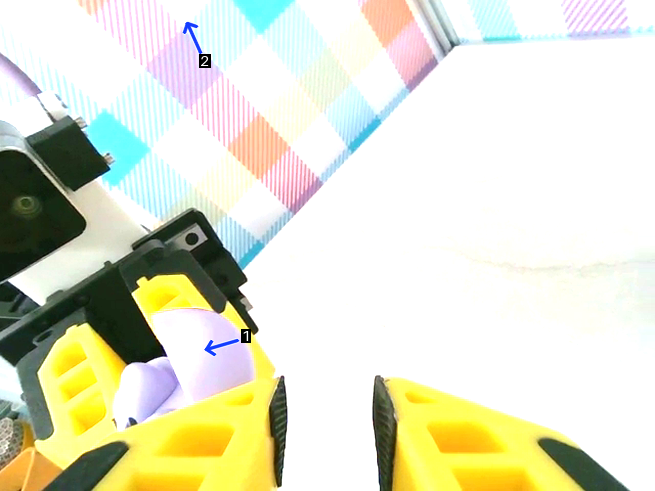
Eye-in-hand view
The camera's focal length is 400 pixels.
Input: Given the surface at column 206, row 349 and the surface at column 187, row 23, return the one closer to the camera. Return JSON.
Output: {"result": "surface at column 206, row 349"}
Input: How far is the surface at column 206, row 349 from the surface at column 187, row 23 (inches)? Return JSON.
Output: {"result_in": 26}
